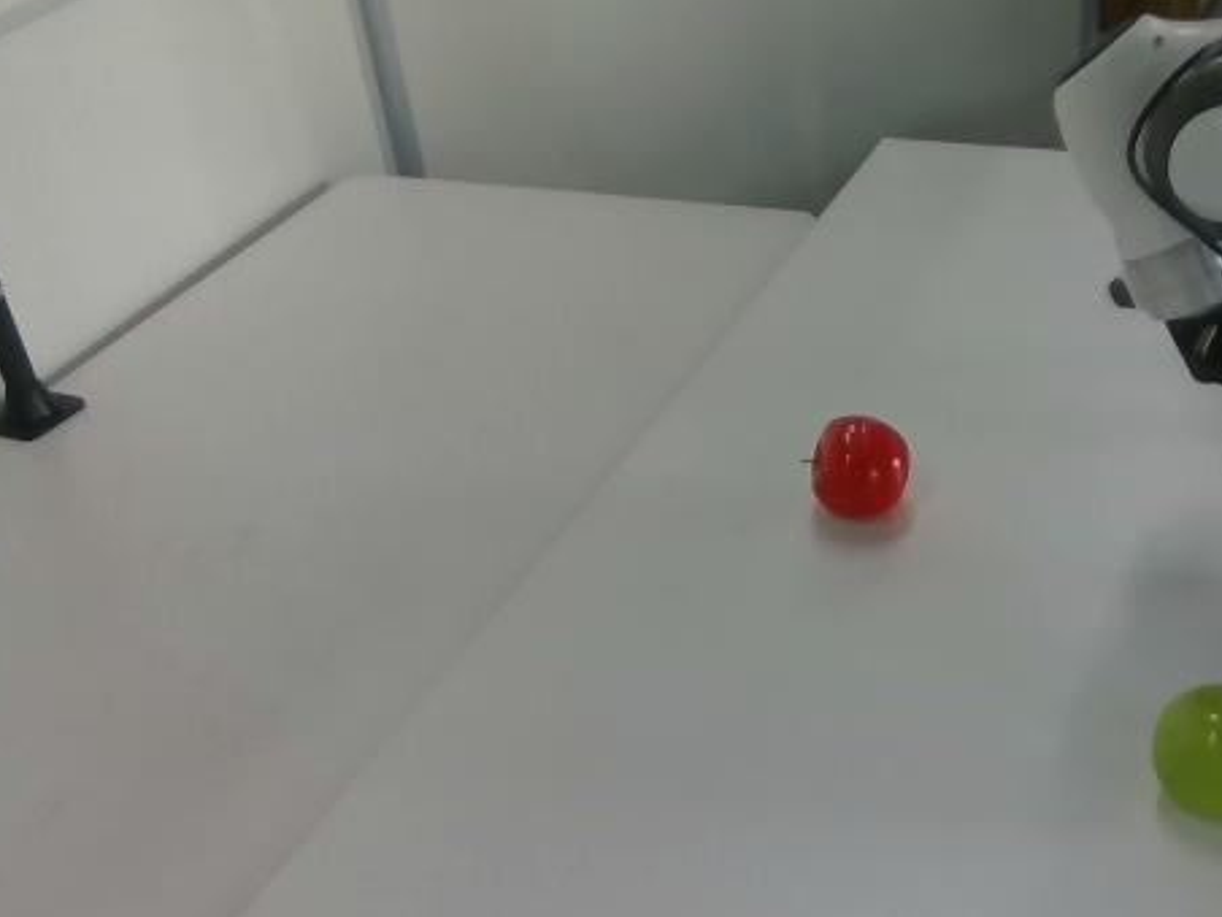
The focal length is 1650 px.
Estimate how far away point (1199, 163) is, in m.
0.925
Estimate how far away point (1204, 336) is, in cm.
108.5
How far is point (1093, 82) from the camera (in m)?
1.022
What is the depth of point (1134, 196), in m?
1.046
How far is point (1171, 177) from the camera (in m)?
0.941
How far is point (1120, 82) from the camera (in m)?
1.018
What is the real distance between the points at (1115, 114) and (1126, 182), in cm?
4.3
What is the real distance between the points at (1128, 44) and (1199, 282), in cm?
15.5
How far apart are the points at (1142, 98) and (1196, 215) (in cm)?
11.5
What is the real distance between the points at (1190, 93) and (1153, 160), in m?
0.045
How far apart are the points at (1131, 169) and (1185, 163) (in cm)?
10.9
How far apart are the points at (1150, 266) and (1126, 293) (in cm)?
7.5
